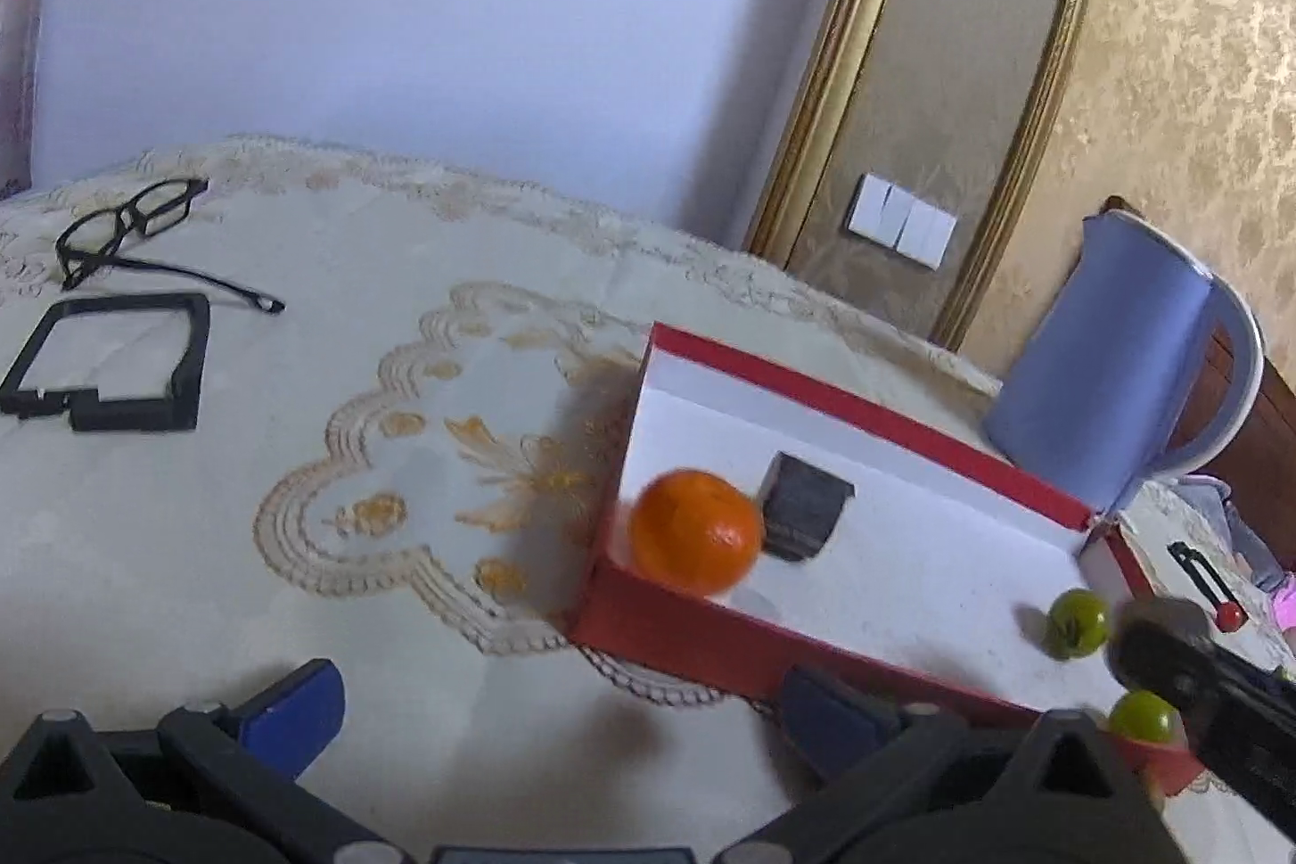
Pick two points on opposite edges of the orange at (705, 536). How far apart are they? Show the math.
Actual size: about 4.3 cm
Edges: (634, 505), (756, 558)
Size in pixels = sqrt((756 - 634)^2 + (558 - 505)^2) = 133 px
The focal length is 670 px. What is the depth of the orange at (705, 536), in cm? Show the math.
Distance from the camera = focal length * actual size / size in pixels = 670 * 4.3 / 133 = 21.7 cm
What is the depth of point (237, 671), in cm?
15.1
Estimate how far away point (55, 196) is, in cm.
38.0
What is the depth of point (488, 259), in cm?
42.5
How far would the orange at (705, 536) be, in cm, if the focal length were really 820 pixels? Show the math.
Distance from the camera = focal length * actual size / size in pixels = 820 * 4.3 / 133 = 26.5 cm
